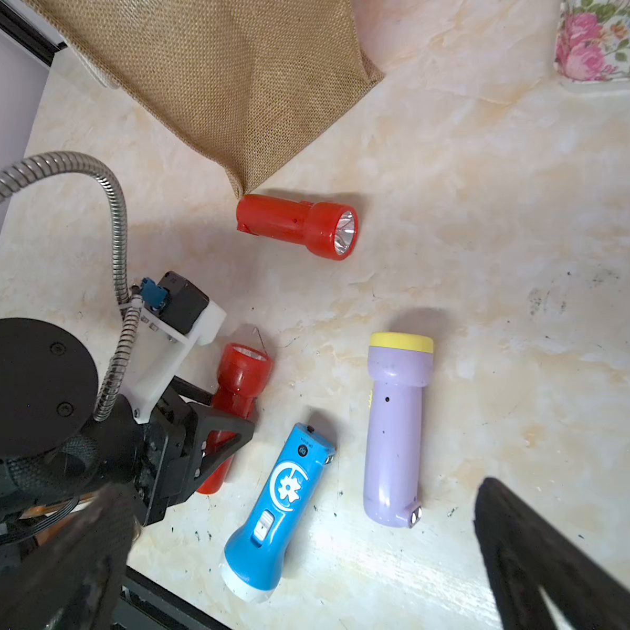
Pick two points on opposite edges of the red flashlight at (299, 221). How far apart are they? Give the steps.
Actual span ≈ 12.4 cm
Opposite edges: (237, 204), (357, 237)
Apparent span = √((357 - 237)² + (237 - 204)²) = 124 px
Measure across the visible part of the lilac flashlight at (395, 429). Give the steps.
Actual span ≈ 3.6 cm
Opposite edges: (368, 427), (420, 431)
Apparent span = √((420 - 368)² + (431 - 427)²) = 52 px
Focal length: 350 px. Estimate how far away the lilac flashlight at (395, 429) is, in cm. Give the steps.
Distance = focal length × actual span / apparent span = 350 × 3.6 / 52 = 24.2 cm
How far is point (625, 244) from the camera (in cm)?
23.9
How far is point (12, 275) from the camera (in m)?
0.581
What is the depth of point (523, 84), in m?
0.291
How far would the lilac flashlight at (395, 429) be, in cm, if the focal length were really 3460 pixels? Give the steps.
Distance = focal length × actual span / apparent span = 3460 × 3.6 / 52 = 239.5 cm
